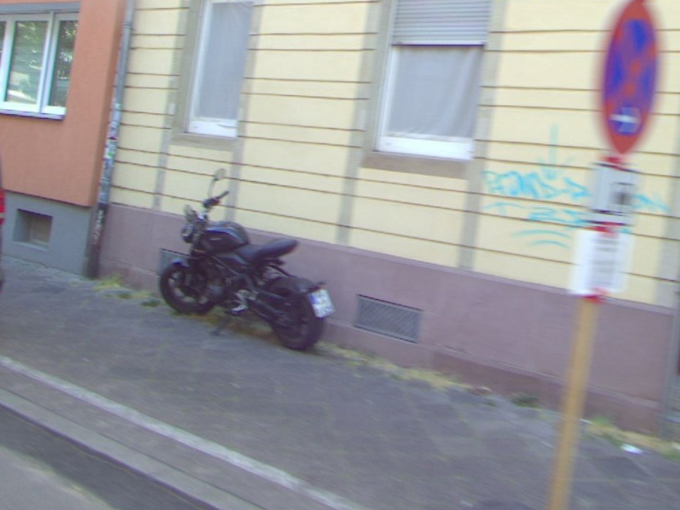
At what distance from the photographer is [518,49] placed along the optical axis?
5.54 metres

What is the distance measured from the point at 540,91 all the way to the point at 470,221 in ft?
3.77

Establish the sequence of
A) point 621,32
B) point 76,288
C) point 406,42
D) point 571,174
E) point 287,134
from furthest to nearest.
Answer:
point 76,288 → point 287,134 → point 406,42 → point 571,174 → point 621,32

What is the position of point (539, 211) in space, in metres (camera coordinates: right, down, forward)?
(1.55, -0.33, 5.44)

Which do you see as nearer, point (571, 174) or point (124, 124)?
point (571, 174)

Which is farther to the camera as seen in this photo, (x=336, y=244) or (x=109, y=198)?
(x=109, y=198)

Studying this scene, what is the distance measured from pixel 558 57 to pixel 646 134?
2.87 metres

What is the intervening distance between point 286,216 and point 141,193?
2.20 metres

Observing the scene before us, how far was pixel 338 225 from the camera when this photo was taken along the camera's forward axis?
261 inches

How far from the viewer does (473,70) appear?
6038 millimetres

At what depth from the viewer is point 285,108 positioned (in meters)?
7.10

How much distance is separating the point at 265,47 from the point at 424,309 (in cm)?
314

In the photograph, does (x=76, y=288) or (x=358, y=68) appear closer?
(x=358, y=68)

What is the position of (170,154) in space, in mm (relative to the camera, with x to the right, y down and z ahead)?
(-1821, -1065, 8114)

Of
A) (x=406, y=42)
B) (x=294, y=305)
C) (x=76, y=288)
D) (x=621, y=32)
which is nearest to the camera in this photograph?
(x=621, y=32)

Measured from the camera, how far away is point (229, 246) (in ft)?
21.3

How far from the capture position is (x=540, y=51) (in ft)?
17.8

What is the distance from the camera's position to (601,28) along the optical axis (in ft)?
6.83

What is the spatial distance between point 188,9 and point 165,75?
741mm

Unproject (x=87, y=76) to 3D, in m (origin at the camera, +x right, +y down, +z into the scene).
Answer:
(-2.96, -2.06, 8.89)

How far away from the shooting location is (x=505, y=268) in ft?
18.4

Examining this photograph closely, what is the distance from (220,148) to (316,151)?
129cm

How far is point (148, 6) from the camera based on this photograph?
8413 millimetres
